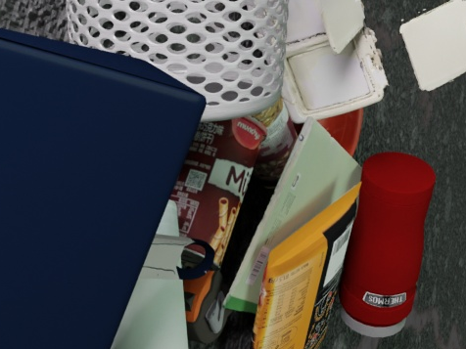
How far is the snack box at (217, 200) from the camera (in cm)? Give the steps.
Edges: (261, 124), (215, 263)
Real span parallel to the image plane ≈ 11.8 cm
Span in pixels = √((261 − 215)² + (263 − 124)²) = 146 px
Focal length ≈ 900 px
Depth = focal length × real span / span in pixels = 900 × 11.8 / 146 = 72.7 cm
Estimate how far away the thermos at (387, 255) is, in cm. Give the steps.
Edges: (402, 153), (370, 337)
Real span parallel to the image plane ≈ 20.5 cm
Span in pixels = √((402 − 370)² + (337 − 153)²) = 187 px
Depth = focal length × real span / span in pixels = 900 × 20.5 / 187 = 98.7 cm
